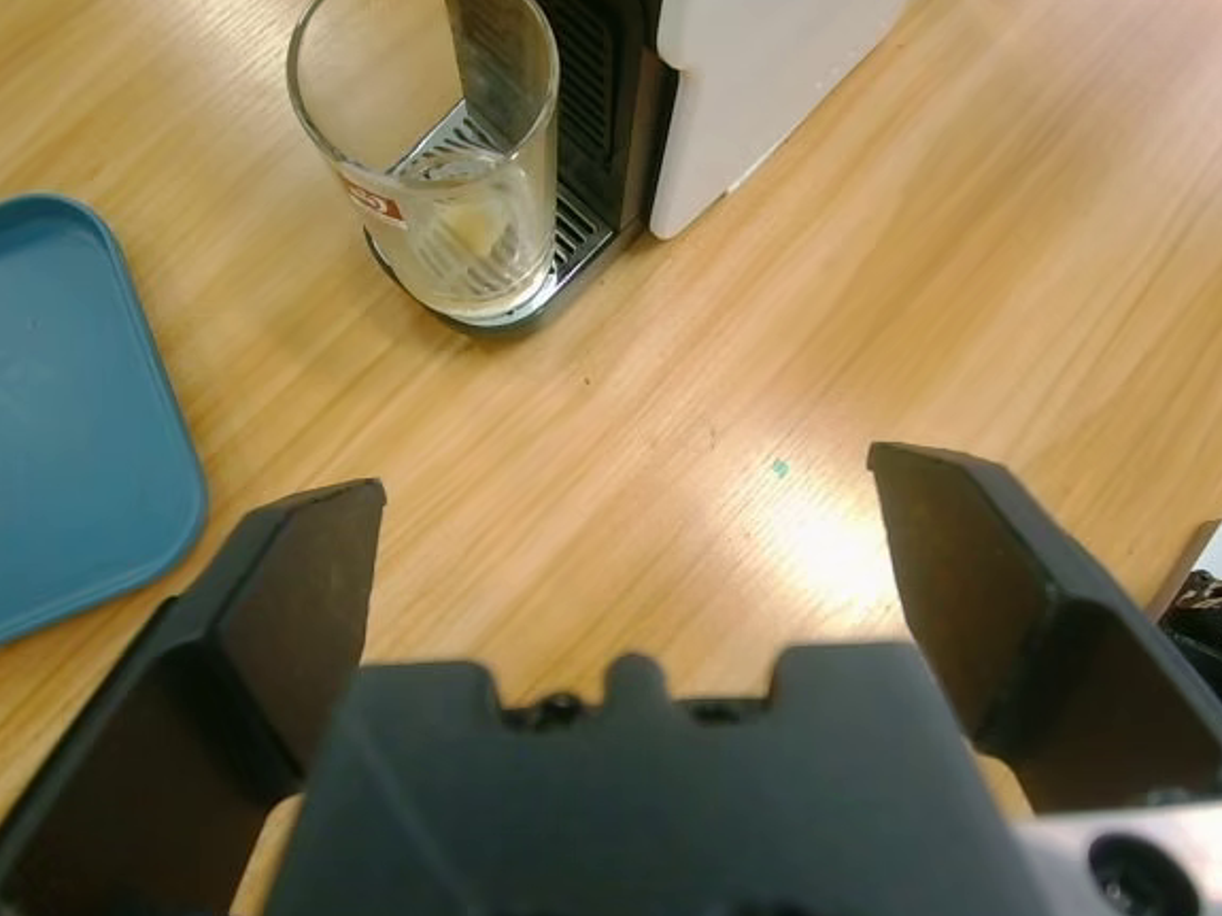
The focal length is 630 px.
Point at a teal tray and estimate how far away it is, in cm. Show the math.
Location: (32, 402)
Opposite edges: (65, 200), (65, 617)
Size in the image = 617 - 200 = 417 px
True size ≈ 17.0 cm
Depth = focal length · true size / size in the image = 630 · 17.0 / 417 = 25.7 cm
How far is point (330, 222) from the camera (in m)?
0.272
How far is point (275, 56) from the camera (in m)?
0.279
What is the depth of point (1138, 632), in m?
0.068
